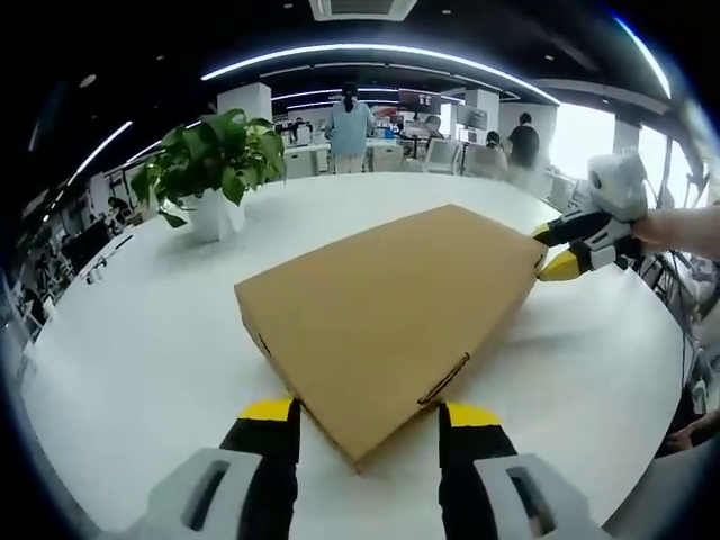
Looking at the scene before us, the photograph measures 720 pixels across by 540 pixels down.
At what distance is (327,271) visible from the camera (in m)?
0.163

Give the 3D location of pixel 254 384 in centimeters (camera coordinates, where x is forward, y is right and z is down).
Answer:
(19.8, -11.3, 8.7)

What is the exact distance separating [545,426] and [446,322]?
0.538 ft

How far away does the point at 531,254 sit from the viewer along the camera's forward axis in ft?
0.678

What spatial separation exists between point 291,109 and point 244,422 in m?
6.967

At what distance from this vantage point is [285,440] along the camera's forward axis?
0.239 feet

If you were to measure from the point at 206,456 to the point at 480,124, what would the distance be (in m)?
3.956

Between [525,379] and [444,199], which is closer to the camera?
[525,379]

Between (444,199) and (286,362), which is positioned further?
(444,199)

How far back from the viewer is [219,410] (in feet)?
0.561

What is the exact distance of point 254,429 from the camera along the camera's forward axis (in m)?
0.076

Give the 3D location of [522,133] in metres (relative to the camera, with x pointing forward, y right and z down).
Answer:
(2.045, 1.938, -2.057)

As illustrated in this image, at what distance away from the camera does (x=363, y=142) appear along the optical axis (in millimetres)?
2259

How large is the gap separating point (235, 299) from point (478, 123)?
380.7cm

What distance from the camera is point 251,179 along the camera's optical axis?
1.285ft

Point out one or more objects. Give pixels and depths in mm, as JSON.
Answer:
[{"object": "closed shoe box", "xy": [388, 309], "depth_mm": 134}]

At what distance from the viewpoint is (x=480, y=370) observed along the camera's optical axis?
0.686 ft

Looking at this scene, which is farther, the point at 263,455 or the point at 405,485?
the point at 405,485
